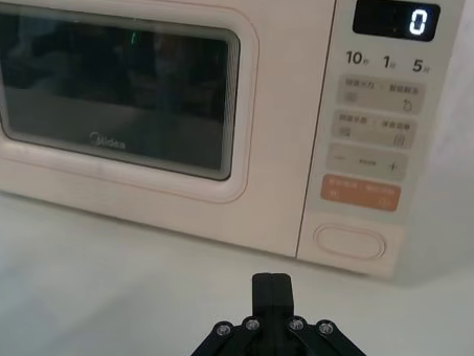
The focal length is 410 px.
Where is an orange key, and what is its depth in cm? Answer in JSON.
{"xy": [361, 194], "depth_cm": 31.4}
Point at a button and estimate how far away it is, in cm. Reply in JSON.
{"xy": [351, 241], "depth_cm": 33.0}
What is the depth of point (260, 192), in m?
0.336
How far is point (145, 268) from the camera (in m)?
0.344
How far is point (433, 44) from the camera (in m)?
0.266
